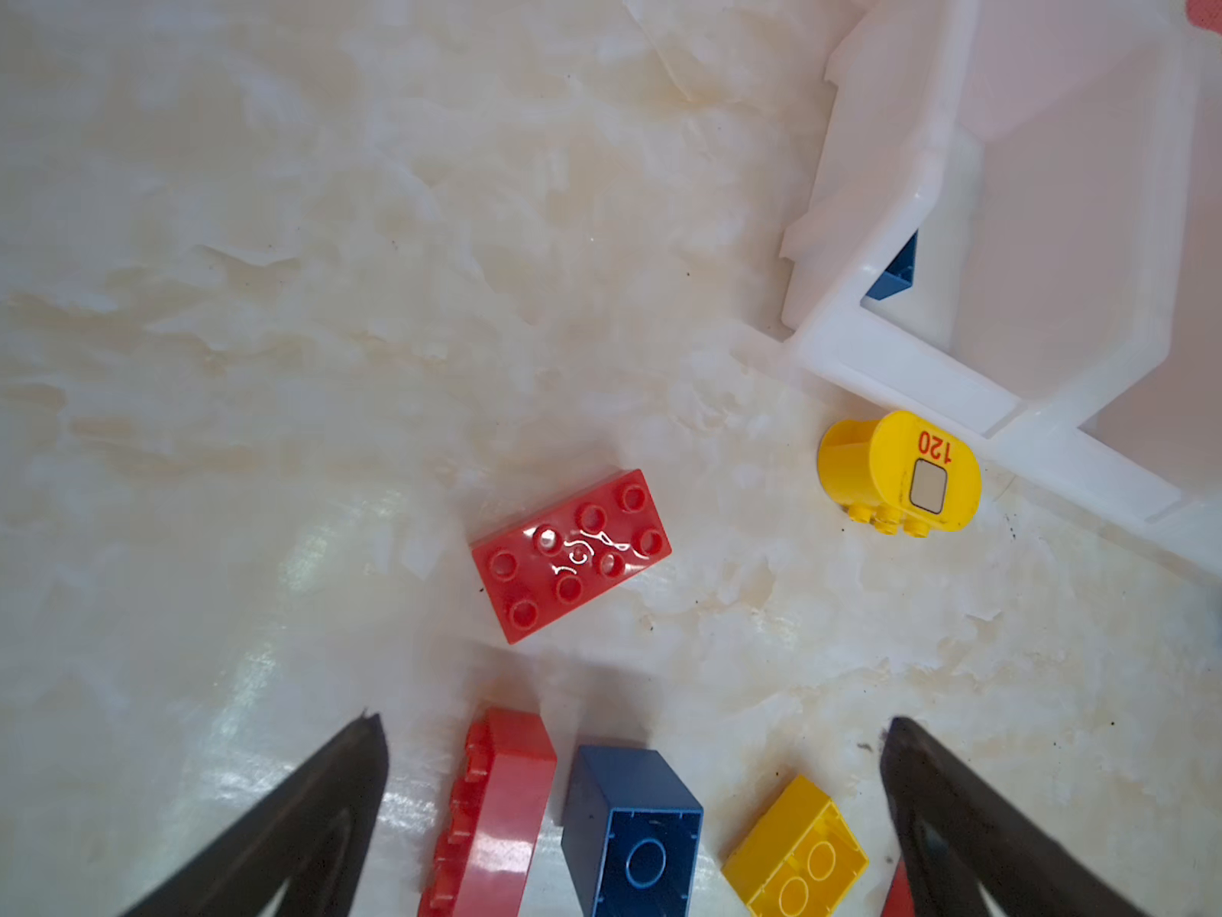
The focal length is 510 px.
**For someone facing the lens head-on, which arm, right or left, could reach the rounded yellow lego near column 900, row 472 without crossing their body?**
Left.

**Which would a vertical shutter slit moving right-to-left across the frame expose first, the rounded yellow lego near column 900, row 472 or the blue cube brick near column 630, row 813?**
The rounded yellow lego.

